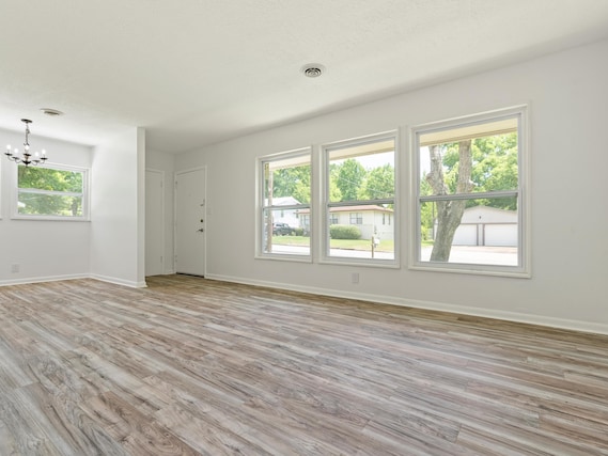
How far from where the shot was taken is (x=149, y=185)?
624 cm

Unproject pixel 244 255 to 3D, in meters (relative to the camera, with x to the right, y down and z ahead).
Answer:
(-1.01, 0.47, 5.28)

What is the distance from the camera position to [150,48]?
2.80 m

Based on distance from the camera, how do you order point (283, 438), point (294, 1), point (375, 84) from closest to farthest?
point (283, 438)
point (294, 1)
point (375, 84)

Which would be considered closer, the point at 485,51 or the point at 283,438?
the point at 283,438

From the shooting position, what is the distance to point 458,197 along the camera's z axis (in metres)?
3.41

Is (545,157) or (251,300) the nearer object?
(545,157)

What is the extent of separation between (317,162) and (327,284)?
1726mm

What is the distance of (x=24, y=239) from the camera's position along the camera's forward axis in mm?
5234

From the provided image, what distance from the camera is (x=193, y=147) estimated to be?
6.12 m

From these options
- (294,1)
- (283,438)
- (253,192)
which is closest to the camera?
(283,438)

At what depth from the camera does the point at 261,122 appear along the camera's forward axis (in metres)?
4.70

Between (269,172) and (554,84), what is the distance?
146 inches

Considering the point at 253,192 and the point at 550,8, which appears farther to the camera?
the point at 253,192

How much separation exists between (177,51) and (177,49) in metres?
0.04

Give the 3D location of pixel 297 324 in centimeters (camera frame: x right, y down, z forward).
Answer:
(-6, 91, 296)

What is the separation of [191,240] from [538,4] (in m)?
5.93

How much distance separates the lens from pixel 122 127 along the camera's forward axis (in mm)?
4974

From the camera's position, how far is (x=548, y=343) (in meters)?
2.41

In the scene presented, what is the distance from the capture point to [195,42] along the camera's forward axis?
2.70 m

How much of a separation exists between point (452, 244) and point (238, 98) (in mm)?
3064

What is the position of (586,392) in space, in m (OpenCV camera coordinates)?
(1.53, 0.89, 1.69)

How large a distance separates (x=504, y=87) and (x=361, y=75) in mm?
1410
